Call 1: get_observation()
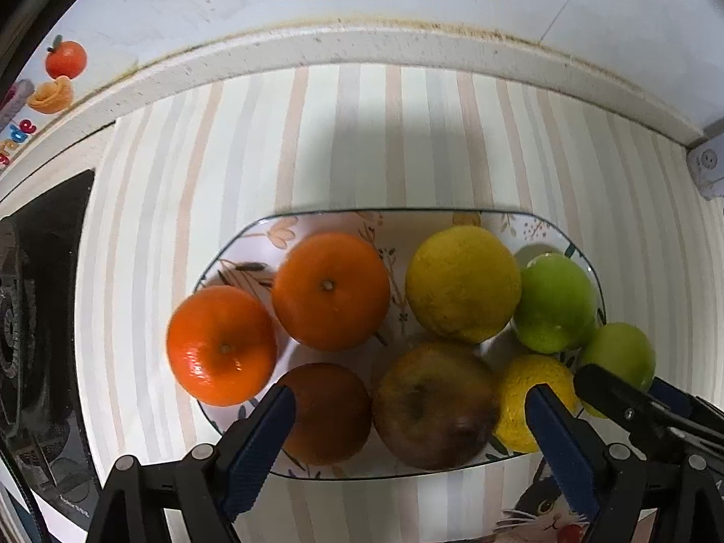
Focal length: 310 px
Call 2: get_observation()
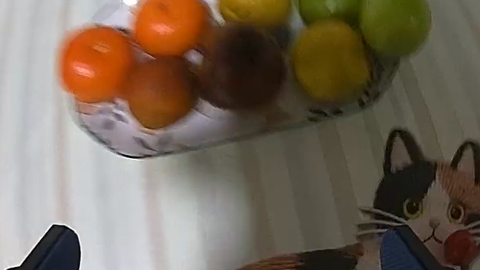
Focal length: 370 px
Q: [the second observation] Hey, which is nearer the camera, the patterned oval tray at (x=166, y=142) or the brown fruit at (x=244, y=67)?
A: brown fruit
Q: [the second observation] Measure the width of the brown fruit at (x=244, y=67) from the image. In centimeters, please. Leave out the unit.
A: 6.0
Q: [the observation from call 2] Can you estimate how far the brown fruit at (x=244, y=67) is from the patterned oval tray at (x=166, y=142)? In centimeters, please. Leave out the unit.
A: 8.8
